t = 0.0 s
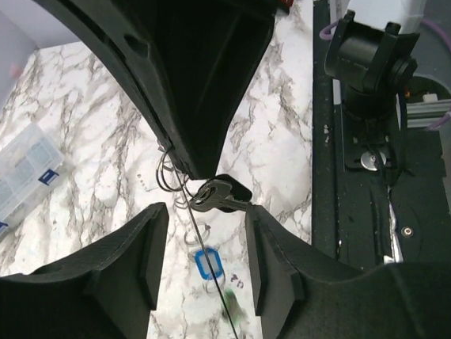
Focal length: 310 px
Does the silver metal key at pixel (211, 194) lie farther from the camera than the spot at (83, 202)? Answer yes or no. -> no
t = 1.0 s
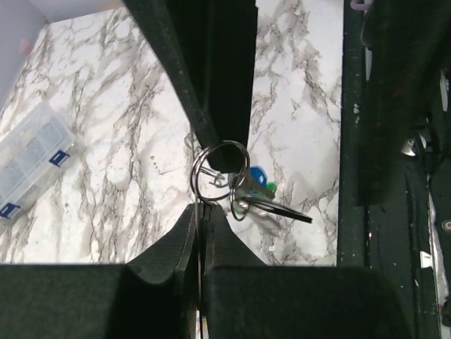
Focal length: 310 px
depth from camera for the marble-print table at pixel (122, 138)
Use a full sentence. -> The marble-print table at pixel (122, 138) appears at a camera distance of 52 centimetres.
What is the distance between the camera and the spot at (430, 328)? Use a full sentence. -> The distance from the camera to the spot at (430, 328) is 29 centimetres.
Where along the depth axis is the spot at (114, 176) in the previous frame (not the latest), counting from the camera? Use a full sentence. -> Relative to the camera, the spot at (114, 176) in the previous frame (not the latest) sits at a depth of 52 centimetres.
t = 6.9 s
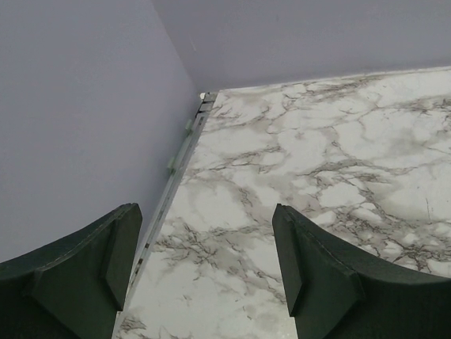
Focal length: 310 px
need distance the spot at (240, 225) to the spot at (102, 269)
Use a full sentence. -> The real-world distance between the spot at (240, 225) and the spot at (102, 269) is approximately 36 centimetres.
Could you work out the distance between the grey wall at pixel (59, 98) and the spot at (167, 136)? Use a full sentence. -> The distance separating the grey wall at pixel (59, 98) and the spot at (167, 136) is roughly 24 centimetres.
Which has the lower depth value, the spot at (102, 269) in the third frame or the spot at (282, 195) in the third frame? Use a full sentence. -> Of the spot at (102, 269) in the third frame and the spot at (282, 195) in the third frame, nearest the camera position is the spot at (102, 269) in the third frame.
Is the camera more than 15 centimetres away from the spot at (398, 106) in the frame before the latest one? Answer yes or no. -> no
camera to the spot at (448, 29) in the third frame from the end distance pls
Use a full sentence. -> The z-distance from the camera to the spot at (448, 29) in the third frame from the end is 47 centimetres.
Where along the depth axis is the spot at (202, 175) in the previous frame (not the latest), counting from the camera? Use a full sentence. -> The image puts the spot at (202, 175) in the previous frame (not the latest) at a depth of 44 centimetres.
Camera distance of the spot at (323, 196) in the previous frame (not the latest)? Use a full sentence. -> By my estimate, the spot at (323, 196) in the previous frame (not the latest) is 37 centimetres from the camera.
